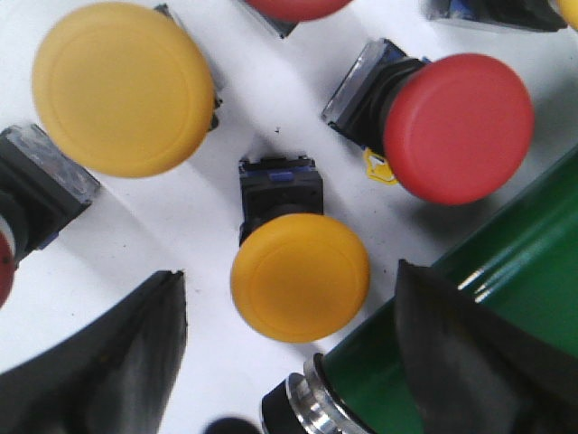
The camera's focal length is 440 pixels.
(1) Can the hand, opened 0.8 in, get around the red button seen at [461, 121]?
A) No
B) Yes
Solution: A
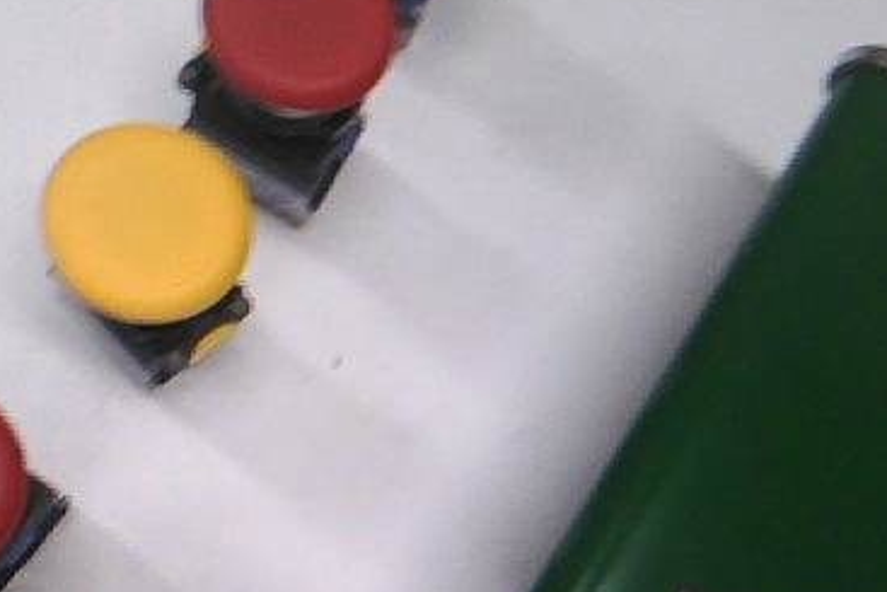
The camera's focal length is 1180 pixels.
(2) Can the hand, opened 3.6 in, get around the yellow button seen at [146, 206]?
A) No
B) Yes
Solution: B
